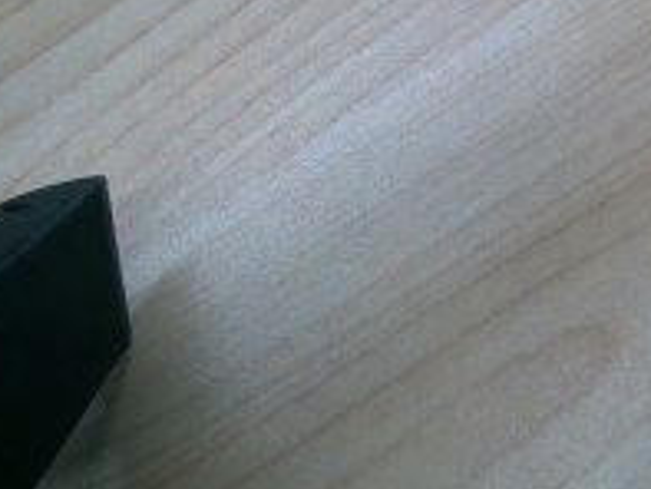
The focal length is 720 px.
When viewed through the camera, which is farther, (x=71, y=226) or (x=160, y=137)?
(x=160, y=137)

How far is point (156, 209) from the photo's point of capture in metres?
0.105

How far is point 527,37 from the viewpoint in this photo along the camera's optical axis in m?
0.109

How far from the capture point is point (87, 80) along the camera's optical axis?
0.114m

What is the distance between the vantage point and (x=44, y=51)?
117mm

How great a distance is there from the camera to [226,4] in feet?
0.383

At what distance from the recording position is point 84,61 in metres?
0.116

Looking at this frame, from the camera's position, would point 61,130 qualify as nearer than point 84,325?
No

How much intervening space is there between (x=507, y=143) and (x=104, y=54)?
0.065 m

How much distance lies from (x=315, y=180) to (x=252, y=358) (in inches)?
1.05

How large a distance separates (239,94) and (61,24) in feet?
0.108

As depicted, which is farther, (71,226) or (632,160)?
(632,160)

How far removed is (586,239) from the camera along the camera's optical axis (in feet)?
0.316

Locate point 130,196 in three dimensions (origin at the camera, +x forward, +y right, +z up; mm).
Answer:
(107, -28, 7)

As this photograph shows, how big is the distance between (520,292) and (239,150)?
0.149 feet

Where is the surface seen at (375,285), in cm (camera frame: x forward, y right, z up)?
(9.8, 0.7, -0.6)

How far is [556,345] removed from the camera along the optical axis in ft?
0.302

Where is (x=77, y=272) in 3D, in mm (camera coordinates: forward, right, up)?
(80, -26, -3)

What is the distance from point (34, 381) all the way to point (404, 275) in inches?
1.83

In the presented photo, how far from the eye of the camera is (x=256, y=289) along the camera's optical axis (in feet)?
0.327
